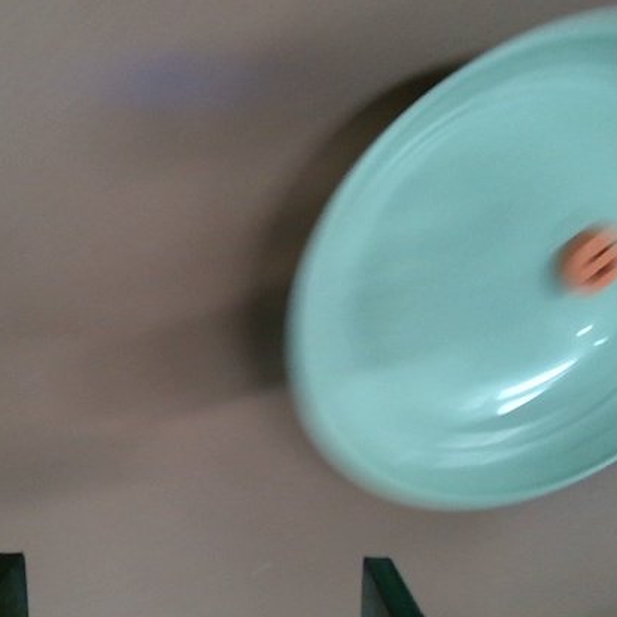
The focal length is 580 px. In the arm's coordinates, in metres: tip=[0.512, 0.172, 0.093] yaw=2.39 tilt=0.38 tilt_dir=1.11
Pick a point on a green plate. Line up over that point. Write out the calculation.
Green plate: at (461, 380)
Spot straight below the gripper: (184, 392)
Error right in the image: about 0.125 m
Error up in the image: about -0.001 m
Image right, in the arm's axes = (cos(yaw), sin(yaw)) = (cos(2.39), sin(2.39)) = (-0.731, 0.683)
Image up, in the arm's axes = (-sin(yaw), cos(yaw)) = (-0.683, -0.731)
Move = error right * image right + error up * image up = 0.125 * (-0.731, 0.683) + (-0.001) * (-0.683, -0.731) = (-0.091, 0.086) m
New position = tip + move = (0.512, 0.172) + (-0.091, 0.086) = (0.421, 0.258) m
Distance to move = sqrt((-0.091)^2 + 0.086^2) = 0.125 m
Lined up before moving (within 0.02 m)? 0.125 >= 0.02, so no
